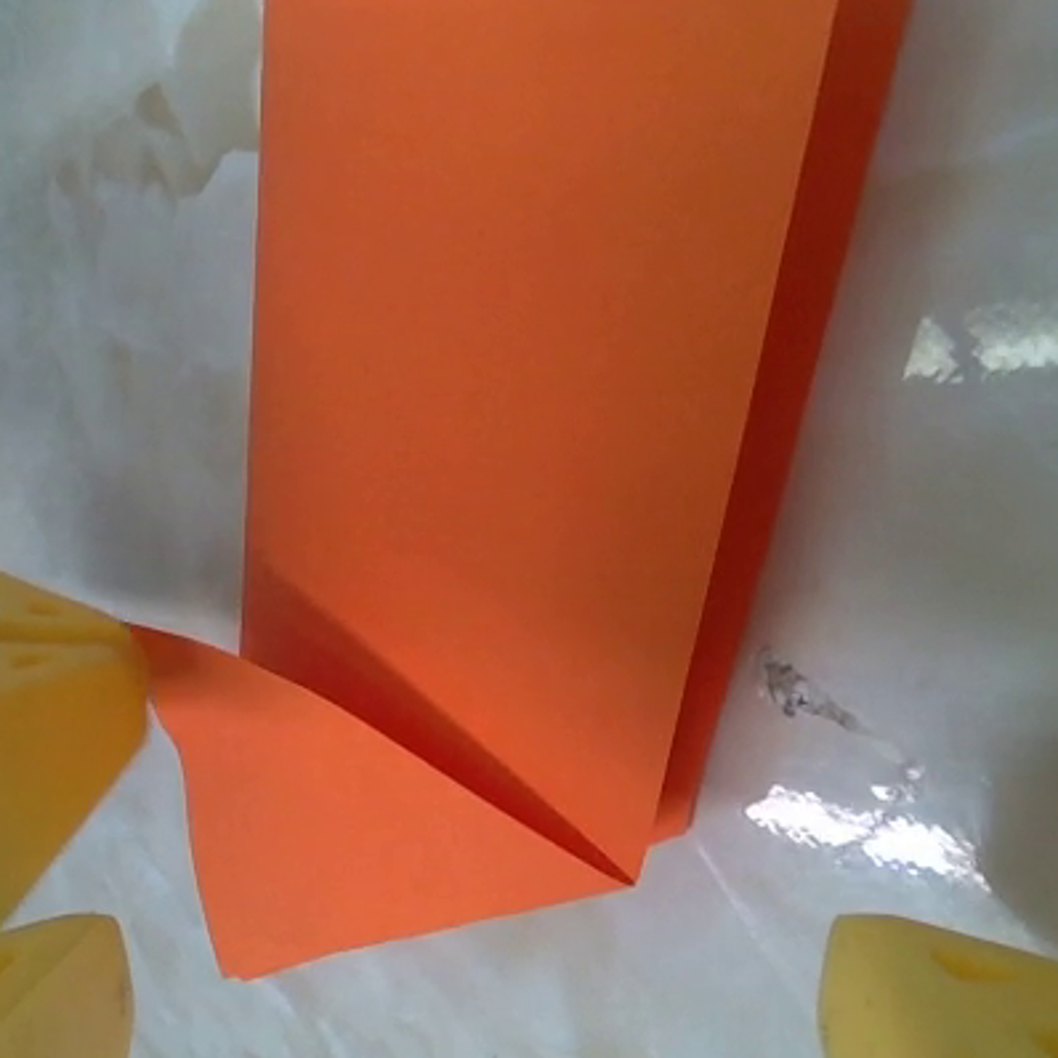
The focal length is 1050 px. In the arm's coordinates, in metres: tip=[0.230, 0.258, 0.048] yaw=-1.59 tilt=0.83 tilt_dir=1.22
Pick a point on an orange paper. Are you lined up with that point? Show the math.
Orange paper: at (567, 147)
Spot straight below the gripper: (726, 824)
Offset right in the image ≈ -0.020 m
Offset up in the image ≈ 0.076 m
Image right, in the arm's axes = (cos(yaw), sin(yaw)) = (cos(-1.59), sin(-1.59)) = (-0.019, -1.000)
Image up, in the arm's axes = (-sin(yaw), cos(yaw)) = (1.000, -0.019)
Move = offset right × image right + offset up × image up = -0.020 × (-0.019, -1.000) + 0.076 × (1.000, -0.019) = (0.076, 0.019) m
Target = tip + move = (0.230, 0.258) + (0.076, 0.019) = (0.306, 0.277) m
Length of the move = √(0.076² + 0.019²) = 0.078 m
Lined up (within 0.02 m)? 0.078 ≥ 0.02, so no
